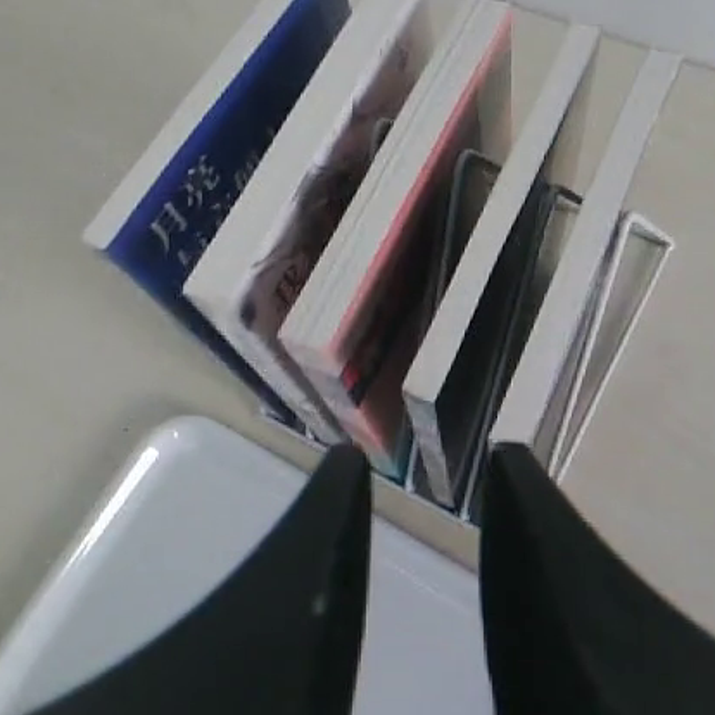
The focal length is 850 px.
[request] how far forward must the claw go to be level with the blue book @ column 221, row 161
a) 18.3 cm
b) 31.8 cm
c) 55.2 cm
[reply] a
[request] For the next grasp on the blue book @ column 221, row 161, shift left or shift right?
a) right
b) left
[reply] b
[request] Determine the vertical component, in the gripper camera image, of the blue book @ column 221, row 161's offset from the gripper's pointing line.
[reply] 0.8 cm up
